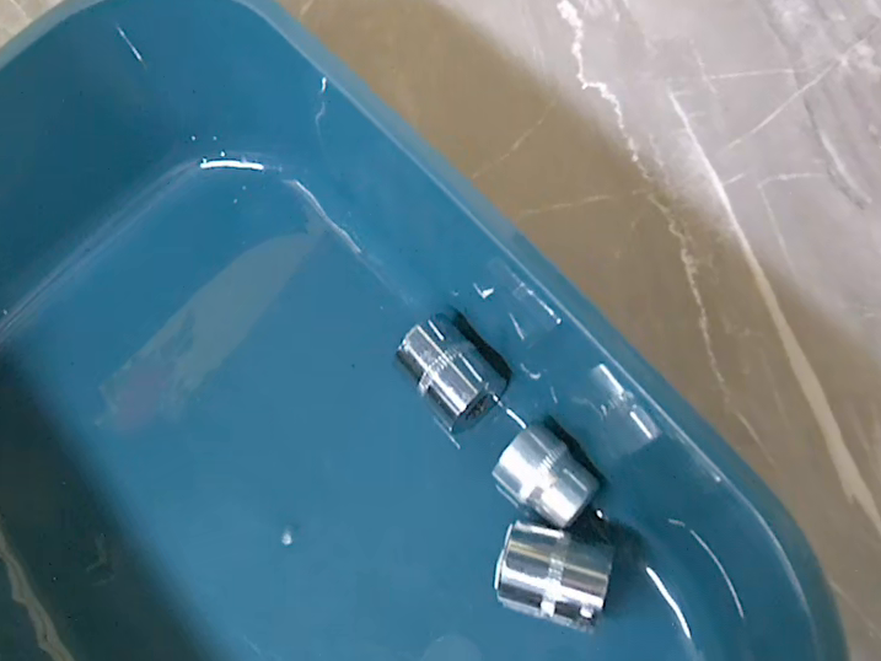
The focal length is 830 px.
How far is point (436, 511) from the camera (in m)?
0.229
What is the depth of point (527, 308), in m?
0.187
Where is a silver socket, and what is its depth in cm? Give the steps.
Pixel: (541, 476)
Edge pixels: (509, 443), (581, 514)
Apparent span = √((581 − 509)² + (514 − 443)²) = 101 px
Actual span ≈ 2.4 cm
Depth = focal length × actual span / apparent span = 830 × 2.4 / 101 = 19.7 cm
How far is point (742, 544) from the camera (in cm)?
16.2
